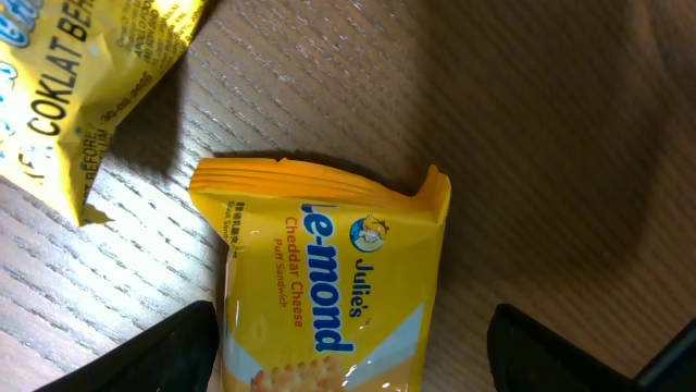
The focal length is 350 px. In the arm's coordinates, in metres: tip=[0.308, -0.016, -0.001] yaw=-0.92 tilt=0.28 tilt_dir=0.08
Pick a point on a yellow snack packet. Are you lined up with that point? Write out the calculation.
Yellow snack packet: pixel (334, 240)
Where the gripper would land: (347, 321)
Offset right in the image: about -0.005 m
Offset up in the image: about 0.028 m
Image right, in the arm's axes = (cos(yaw), sin(yaw)) = (cos(-0.92), sin(-0.92)) = (0.606, -0.796)
Image up, in the arm's axes = (-sin(yaw), cos(yaw)) = (0.796, 0.606)
Move = offset right * image right + offset up * image up = -0.005 * (0.606, -0.796) + 0.028 * (0.796, 0.606) = (0.019, 0.021) m
Goal = tip + move = (0.308, -0.016) + (0.019, 0.021) = (0.327, 0.005) m
Distance to move = sqrt(0.019^2 + 0.021^2) = 0.028 m
Lined up (within 0.02 m)? 0.028 >= 0.02, so no
